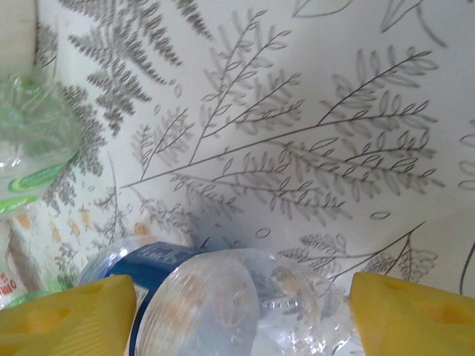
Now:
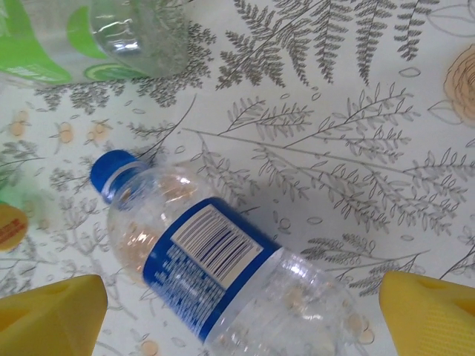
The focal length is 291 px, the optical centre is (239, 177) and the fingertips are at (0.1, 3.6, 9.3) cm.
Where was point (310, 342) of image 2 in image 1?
out of view
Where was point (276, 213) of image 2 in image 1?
[226, 238]
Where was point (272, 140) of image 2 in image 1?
[176, 162]
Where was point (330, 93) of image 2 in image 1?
[186, 76]
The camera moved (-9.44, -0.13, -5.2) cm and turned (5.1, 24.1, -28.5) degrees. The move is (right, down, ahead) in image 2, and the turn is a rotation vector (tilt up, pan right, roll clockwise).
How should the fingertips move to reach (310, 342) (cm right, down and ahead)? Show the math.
Same point in image 1: out of view, so can't triangulate
Estimated depth ≈ 15.8 cm
Right of the camera = (x − centre x) × depth / focal length = (310 − 239) × 15.8 / 291 = 3.9 cm
Down from the camera = (y − centre y) × depth / focal length = (342 − 177) × 15.8 / 291 = 9.0 cm
From the fingertips = (right, down, depth) − fingertips = (3.9, 9.0, 15.8) − (0.1, 3.6, 9.3) = (3.8, 5.4, 6.5) cm
Would closing now pinch that exact spot? no
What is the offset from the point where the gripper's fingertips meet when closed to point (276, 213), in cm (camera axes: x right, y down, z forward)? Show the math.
Same point in image 1: (226, 238)
Lens distortion: small
Corrected for the turn = (226, 238) rotated by (-5.1, -24.1, 28.5) degrees = (55, 226)
Shift in x = 55 − 276 = -221 px
Pixels from centre = 55 − 239 = -184 px
Depth = (focal length × move right − pixels from centre × move ahead) / shift = (291 × (-9.44) − (-184) × (-5.2)) / (-221) = (-2747.04 − 956.8) / (-221) = -3703.84 / (-221) = 16.8 cm
Right of the camera = (x − centre x) × depth / focal length = (276 − 239) × 16.8 / 291 = 2.1 cm
Down from the camera = (y − centre y) × depth / focal length = (213 − 177) × 16.8 / 291 = 2.1 cm
From the fingertips = (right, down, depth) − fingertips = (2.1, 2.1, 16.8) − (0.1, 3.6, 9.3) = (2.0, -1.5, 7.5) cm
Would closing now pinch that exact spot? no
